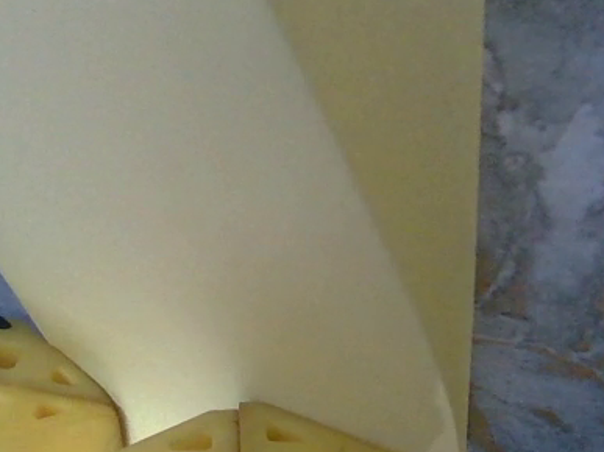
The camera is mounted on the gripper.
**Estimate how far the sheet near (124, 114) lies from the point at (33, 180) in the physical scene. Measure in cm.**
4.0 centimeters.

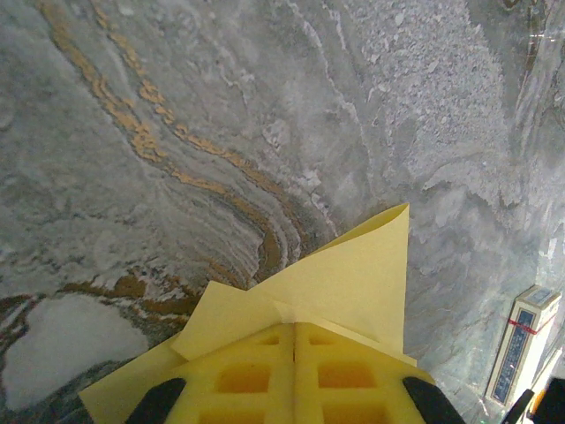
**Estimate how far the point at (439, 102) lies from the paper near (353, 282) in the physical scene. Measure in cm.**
6.5 centimeters.

